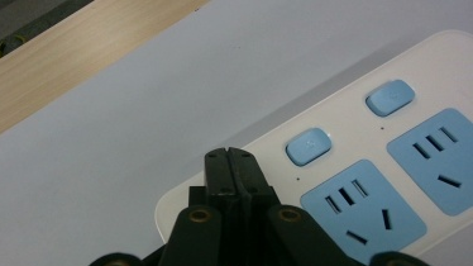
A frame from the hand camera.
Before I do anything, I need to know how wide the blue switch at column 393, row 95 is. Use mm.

11 mm

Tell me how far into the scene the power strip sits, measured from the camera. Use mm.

113 mm

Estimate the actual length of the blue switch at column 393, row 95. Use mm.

19 mm

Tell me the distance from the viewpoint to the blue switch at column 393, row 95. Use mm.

117 mm

